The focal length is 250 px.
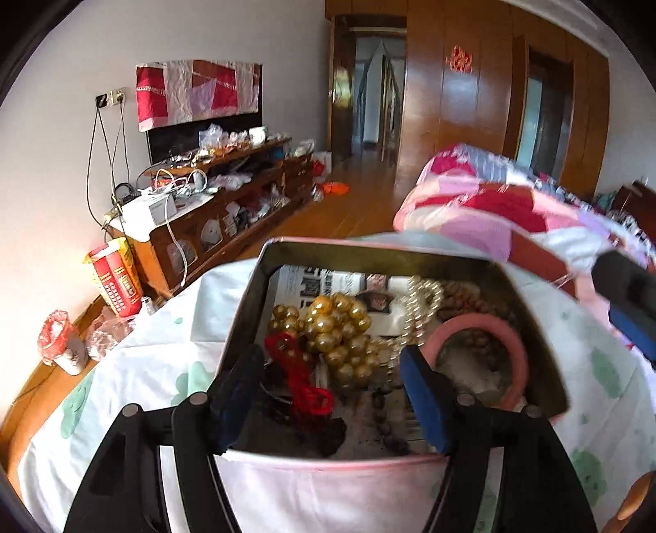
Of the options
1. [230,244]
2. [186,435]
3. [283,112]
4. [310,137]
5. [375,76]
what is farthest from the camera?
[375,76]

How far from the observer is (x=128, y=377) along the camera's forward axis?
0.420ft

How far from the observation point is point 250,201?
1.375m

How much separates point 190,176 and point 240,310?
3.460ft

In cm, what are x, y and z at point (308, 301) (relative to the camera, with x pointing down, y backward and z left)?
(1.5, -19.6, 1.8)

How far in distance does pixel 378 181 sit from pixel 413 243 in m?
2.537

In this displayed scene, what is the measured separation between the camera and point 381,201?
6.799ft

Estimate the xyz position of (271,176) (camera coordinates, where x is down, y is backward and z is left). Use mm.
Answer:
(-642, -1395, 360)

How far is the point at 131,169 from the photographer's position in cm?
86.7

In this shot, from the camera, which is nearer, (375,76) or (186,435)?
(186,435)

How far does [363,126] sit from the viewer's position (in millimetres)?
3353

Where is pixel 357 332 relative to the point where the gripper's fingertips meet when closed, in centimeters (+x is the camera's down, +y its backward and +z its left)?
(-0.4, -2.4, -1.7)

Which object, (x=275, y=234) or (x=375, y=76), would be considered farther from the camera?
(x=375, y=76)

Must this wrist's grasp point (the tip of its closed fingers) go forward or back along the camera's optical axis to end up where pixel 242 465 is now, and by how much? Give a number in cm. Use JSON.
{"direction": "back", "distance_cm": 2.5}

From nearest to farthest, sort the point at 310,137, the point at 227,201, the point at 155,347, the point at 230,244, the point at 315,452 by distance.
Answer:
the point at 315,452
the point at 155,347
the point at 227,201
the point at 230,244
the point at 310,137

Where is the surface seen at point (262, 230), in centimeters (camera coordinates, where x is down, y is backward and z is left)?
(-31.3, -145.7, 41.0)

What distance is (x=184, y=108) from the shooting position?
34.51 inches

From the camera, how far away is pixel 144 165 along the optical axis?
927mm

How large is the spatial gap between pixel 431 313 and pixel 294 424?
11.7 centimetres

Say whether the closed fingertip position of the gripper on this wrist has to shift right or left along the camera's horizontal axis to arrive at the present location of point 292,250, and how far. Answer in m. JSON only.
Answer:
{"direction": "left", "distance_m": 0.029}

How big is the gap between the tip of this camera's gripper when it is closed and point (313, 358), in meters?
0.013

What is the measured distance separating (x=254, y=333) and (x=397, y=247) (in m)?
0.125

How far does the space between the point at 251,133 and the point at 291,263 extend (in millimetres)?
1324

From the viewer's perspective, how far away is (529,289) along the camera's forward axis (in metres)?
0.219

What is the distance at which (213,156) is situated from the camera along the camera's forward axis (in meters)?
0.994

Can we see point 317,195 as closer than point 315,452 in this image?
No

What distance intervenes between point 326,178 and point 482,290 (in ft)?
8.311
